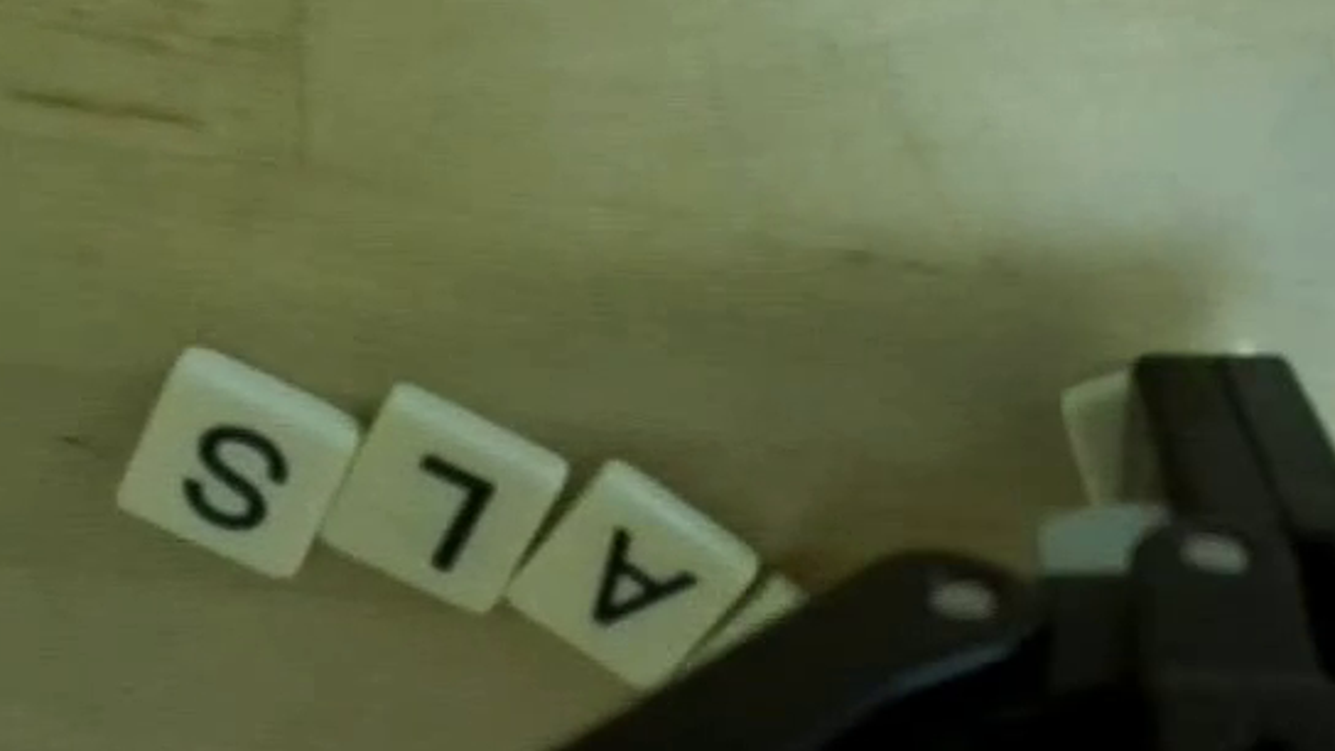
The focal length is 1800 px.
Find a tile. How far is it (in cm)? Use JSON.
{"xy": [455, 489], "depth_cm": 17.5}
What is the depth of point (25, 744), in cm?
19.2
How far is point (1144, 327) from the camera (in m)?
0.17
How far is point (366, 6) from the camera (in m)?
0.16
